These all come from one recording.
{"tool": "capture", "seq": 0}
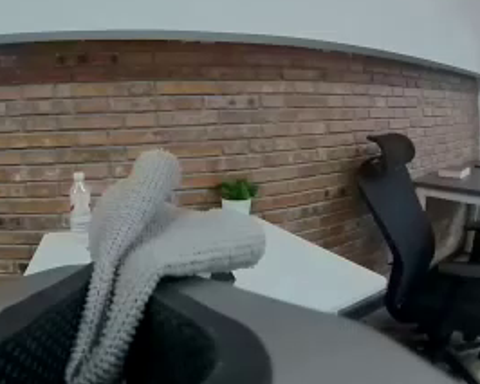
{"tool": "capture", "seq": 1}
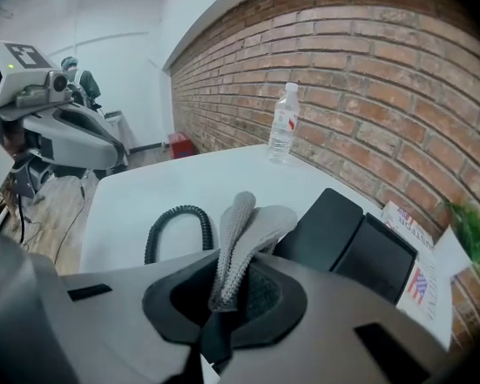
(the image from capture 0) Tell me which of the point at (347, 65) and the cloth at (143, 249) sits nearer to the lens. the cloth at (143, 249)
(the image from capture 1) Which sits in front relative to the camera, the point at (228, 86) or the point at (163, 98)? the point at (228, 86)
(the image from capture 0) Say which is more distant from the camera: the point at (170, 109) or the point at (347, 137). the point at (347, 137)
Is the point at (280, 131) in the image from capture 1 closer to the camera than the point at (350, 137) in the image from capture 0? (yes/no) yes
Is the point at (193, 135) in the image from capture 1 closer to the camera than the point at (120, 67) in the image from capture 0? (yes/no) no
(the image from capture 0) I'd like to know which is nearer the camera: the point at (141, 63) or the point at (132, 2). the point at (132, 2)
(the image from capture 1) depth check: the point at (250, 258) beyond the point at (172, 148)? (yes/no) no
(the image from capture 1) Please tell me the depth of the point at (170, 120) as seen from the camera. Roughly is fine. 202 cm
